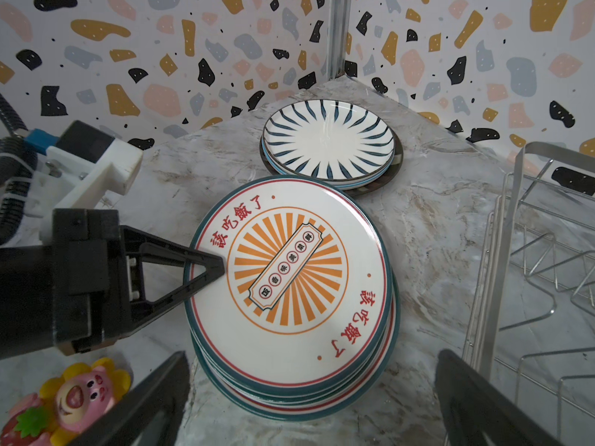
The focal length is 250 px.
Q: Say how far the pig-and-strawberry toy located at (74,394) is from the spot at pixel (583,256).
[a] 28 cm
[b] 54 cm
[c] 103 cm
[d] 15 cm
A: [b]
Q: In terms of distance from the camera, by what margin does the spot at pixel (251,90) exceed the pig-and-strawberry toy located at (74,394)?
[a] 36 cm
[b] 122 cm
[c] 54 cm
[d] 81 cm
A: [a]
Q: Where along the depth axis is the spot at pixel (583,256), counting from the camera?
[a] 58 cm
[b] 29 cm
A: [b]
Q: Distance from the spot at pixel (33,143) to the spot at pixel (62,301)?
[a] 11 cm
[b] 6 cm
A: [a]
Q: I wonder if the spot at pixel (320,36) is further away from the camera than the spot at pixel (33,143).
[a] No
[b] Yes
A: [b]
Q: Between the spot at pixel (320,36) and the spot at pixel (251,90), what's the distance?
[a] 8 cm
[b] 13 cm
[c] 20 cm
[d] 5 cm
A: [c]
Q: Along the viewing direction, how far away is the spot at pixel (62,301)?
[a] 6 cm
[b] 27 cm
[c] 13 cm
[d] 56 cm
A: [c]
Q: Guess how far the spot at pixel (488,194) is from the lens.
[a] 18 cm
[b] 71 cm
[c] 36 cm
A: [c]
